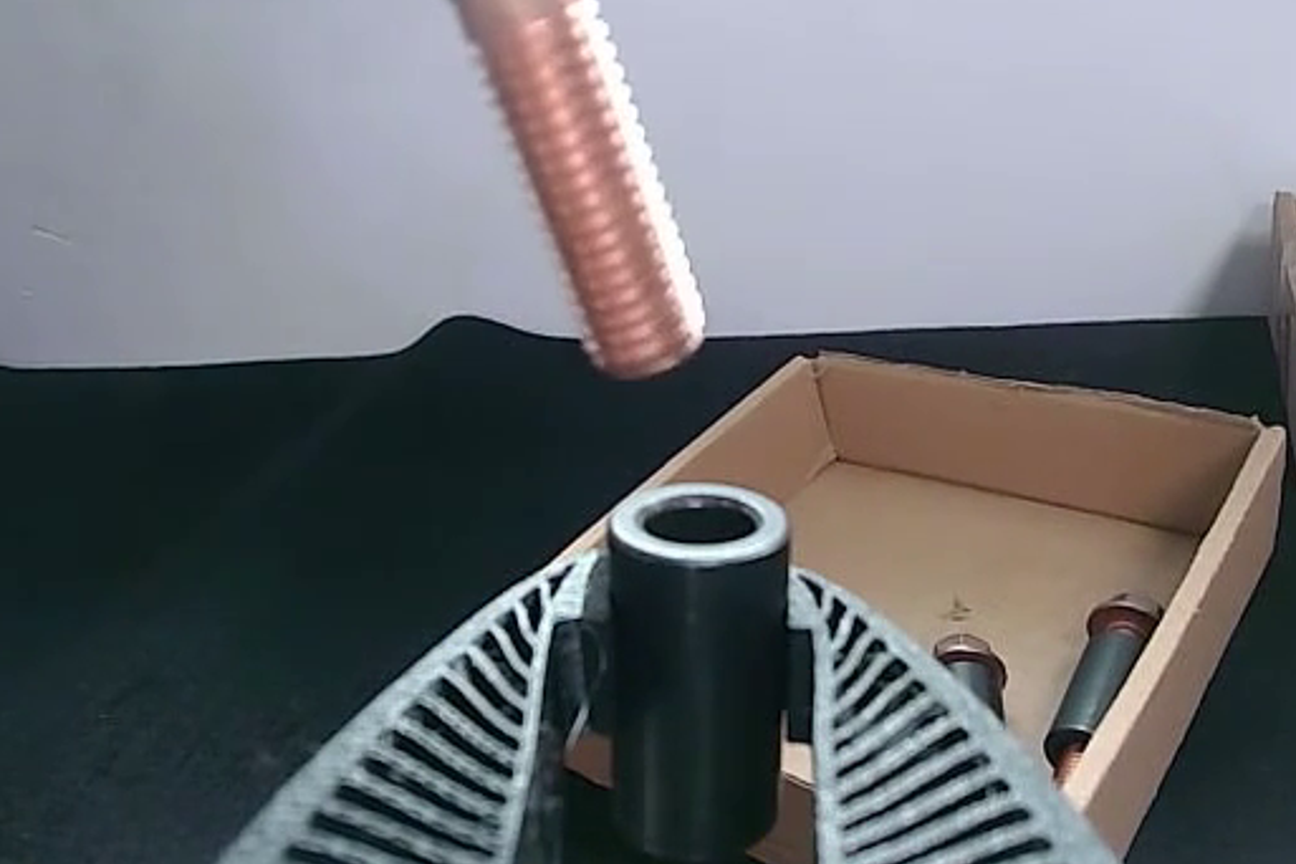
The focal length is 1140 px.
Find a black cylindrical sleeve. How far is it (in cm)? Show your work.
Position in the image: (698, 706)
Edges: (698, 486), (698, 862)
Apparent size = 862 − 486 = 376 px
Physical size ≈ 4.2 cm
Depth = focal length × physical size / apparent size = 1140 × 4.2 / 376 = 12.7 cm
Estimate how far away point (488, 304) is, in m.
0.554
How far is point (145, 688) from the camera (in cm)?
37.4
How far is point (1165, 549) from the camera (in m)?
0.328
